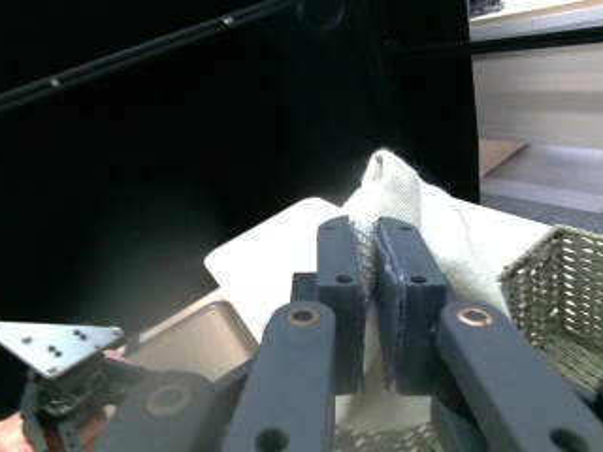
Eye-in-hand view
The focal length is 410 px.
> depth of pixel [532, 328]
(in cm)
34.7 cm.
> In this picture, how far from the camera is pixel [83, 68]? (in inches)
44.9 in.
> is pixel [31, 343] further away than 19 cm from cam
Yes.
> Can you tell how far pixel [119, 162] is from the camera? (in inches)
49.3 in.
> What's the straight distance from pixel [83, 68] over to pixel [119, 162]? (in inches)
10.5 in.
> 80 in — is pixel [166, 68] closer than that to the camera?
Yes.
